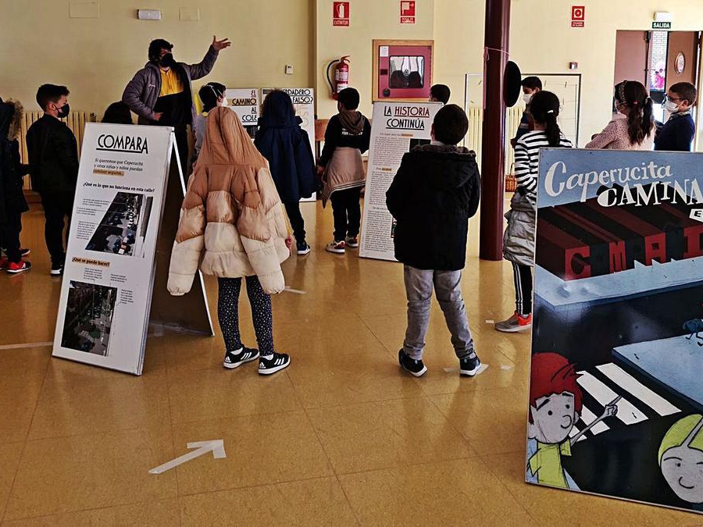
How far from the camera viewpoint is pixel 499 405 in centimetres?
414

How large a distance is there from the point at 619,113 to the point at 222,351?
2.77 m

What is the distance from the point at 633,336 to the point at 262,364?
6.94ft

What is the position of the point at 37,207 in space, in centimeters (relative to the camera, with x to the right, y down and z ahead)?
(-371, -66, 1033)

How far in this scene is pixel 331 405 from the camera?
418 cm

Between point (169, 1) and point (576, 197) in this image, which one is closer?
point (576, 197)

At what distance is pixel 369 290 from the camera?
6278mm

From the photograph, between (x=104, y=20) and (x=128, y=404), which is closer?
(x=128, y=404)

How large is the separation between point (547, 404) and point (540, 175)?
89 centimetres

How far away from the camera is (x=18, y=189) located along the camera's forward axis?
696 centimetres

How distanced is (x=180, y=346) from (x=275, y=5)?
665 centimetres

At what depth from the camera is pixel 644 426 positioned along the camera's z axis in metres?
3.14

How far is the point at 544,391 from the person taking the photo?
3.31 m

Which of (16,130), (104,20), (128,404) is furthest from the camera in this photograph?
(104,20)

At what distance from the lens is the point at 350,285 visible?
254 inches

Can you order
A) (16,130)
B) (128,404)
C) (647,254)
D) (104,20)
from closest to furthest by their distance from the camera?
(647,254) < (128,404) < (16,130) < (104,20)

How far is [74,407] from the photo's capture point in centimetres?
421

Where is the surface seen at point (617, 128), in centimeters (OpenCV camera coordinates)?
(156, -79, 496)

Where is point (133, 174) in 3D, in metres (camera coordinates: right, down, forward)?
(-1.16, -0.48, 4.66)

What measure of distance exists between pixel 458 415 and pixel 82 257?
2.25 meters

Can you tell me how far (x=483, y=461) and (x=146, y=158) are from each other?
2.40m

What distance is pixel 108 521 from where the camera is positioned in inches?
124

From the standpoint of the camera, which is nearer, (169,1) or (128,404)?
(128,404)
